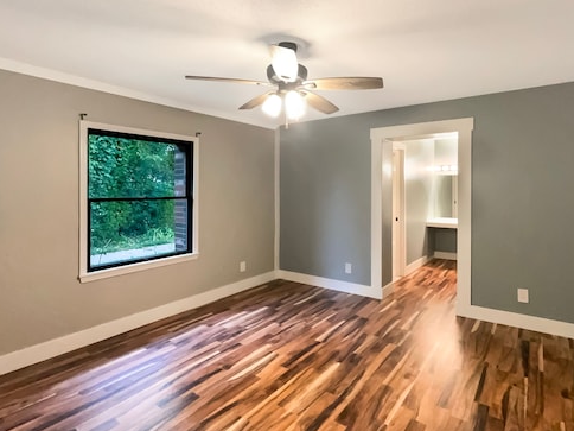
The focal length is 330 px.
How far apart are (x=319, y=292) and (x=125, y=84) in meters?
3.22

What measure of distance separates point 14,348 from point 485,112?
4617mm

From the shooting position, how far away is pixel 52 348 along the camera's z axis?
9.92 feet

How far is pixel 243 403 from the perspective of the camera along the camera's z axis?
226cm

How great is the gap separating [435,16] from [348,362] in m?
2.51

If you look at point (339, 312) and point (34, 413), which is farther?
point (339, 312)

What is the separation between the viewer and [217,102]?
3674 millimetres

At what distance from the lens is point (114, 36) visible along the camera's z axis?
6.99 ft

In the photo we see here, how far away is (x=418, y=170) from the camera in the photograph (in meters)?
5.36

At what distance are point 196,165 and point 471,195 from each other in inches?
121

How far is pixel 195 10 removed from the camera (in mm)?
1752

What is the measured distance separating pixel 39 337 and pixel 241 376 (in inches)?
67.4

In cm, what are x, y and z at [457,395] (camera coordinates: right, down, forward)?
(114, 120, 219)

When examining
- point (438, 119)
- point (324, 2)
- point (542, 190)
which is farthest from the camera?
point (438, 119)

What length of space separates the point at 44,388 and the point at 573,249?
14.3 feet

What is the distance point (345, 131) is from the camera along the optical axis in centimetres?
419

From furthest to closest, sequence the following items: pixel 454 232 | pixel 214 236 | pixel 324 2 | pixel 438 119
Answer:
pixel 454 232
pixel 214 236
pixel 438 119
pixel 324 2

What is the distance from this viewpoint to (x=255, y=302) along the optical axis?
13.5ft

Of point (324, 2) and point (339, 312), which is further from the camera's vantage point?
point (339, 312)

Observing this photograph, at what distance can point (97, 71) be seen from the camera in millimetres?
2807

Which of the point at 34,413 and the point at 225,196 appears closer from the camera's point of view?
the point at 34,413

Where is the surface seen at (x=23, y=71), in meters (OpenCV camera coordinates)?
(-2.05, -1.13, 2.71)

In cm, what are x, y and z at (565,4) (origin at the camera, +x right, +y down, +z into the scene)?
(144, -109, 149)
